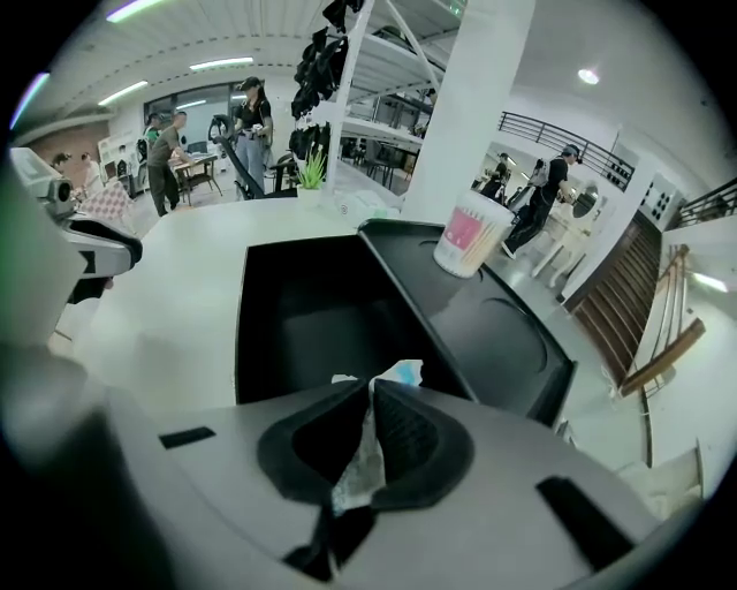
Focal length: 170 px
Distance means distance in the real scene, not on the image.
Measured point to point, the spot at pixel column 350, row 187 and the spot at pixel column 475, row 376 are 1364 millimetres apart.
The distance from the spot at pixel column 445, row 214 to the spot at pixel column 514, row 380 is 990 millimetres.
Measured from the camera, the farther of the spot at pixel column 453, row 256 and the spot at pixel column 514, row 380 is the spot at pixel column 453, row 256.
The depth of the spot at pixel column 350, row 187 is 1150 millimetres.
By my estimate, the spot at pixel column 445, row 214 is 886 millimetres from the camera.
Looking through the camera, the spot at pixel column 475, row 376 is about 96 millimetres away.
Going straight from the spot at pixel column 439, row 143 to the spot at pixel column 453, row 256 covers 891 millimetres.
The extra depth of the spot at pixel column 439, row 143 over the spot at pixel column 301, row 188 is 309 millimetres.
